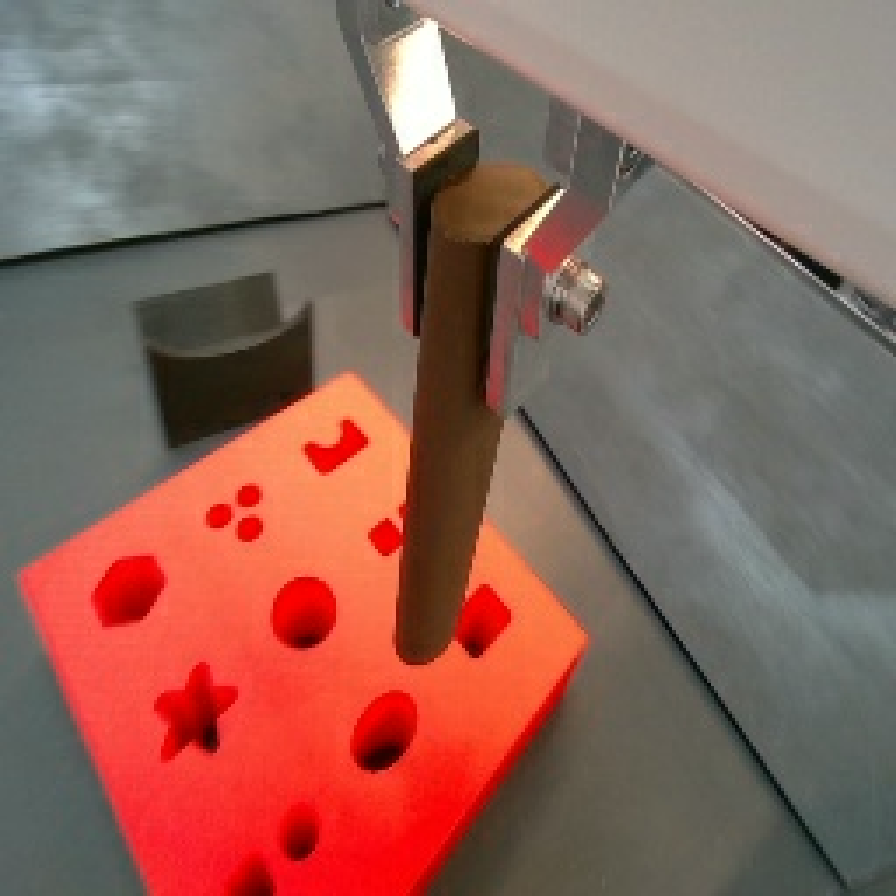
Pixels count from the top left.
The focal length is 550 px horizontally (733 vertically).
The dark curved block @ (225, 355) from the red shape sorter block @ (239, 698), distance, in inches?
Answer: 8.0
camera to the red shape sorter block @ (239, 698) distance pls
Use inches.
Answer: 10.8
